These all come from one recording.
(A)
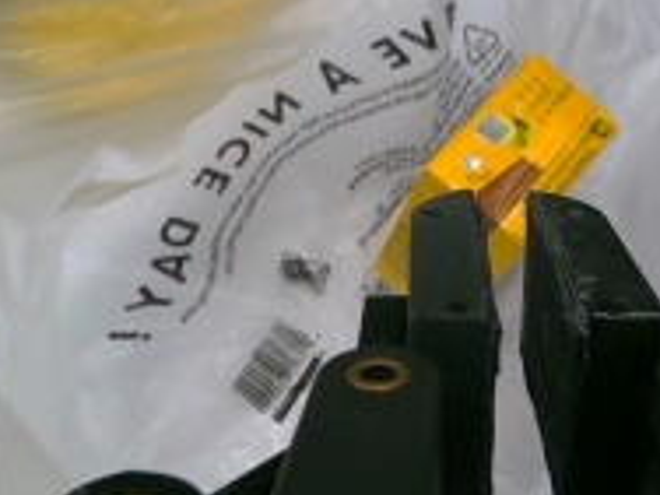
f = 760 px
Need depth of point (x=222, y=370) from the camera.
About 12.1 inches.

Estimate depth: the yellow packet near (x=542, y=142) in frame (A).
About 9.3 inches.

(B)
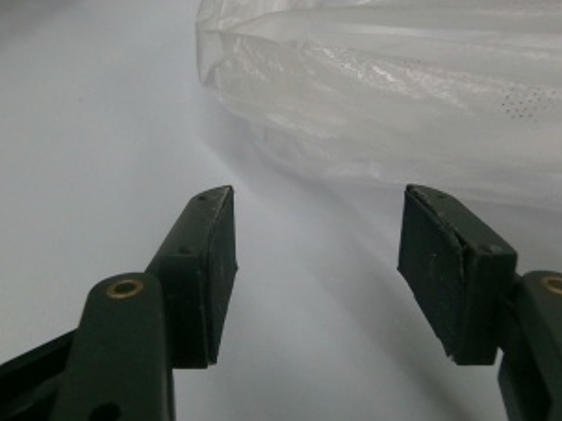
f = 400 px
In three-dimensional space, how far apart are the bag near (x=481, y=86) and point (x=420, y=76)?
About 0.6 inches.

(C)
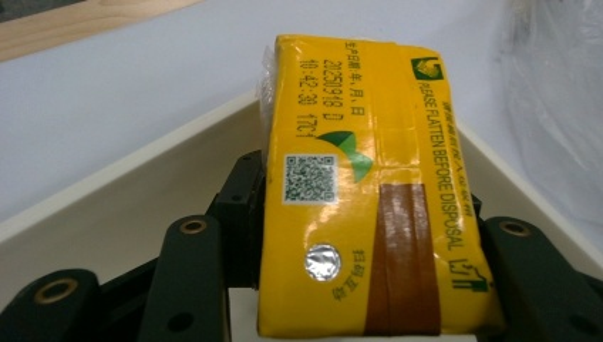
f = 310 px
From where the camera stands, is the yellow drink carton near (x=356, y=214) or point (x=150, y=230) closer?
The yellow drink carton near (x=356, y=214).

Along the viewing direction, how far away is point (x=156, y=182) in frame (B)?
About 7.2 inches.

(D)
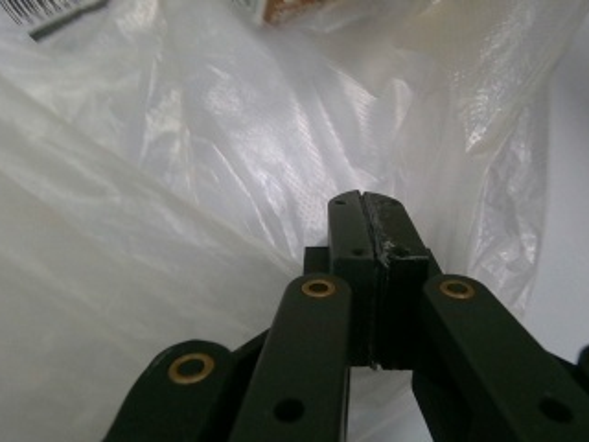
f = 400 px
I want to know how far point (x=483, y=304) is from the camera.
About 2.7 inches.

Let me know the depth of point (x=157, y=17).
About 5.2 inches.

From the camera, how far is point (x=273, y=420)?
About 1.9 inches.

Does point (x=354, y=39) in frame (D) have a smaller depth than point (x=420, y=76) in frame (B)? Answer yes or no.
No.

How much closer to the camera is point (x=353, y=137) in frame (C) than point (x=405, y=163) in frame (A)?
10.7 inches.

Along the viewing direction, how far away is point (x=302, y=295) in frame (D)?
About 2.9 inches.

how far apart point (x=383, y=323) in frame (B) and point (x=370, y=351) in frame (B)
About 0.4 inches.

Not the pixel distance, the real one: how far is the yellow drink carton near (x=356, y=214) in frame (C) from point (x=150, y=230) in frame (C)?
About 3.3 inches.

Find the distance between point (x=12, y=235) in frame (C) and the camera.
About 2.9 inches.

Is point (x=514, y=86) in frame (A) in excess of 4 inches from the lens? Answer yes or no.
Yes.

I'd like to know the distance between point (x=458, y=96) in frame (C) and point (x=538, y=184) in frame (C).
About 3.1 inches.

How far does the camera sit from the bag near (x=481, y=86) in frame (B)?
About 3.7 inches.

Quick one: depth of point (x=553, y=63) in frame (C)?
About 7.7 inches.

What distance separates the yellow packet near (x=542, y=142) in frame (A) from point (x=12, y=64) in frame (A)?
About 9.4 inches.

